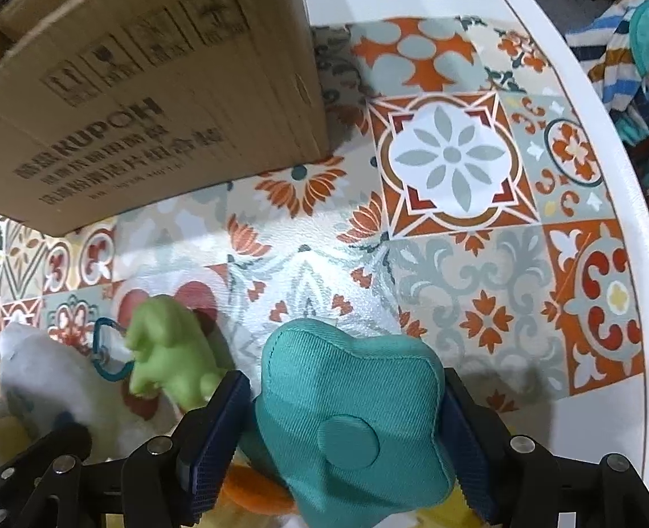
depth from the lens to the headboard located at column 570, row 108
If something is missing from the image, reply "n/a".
n/a
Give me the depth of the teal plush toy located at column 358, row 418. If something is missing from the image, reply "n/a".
9.7 cm
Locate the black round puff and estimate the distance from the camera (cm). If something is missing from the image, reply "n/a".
n/a
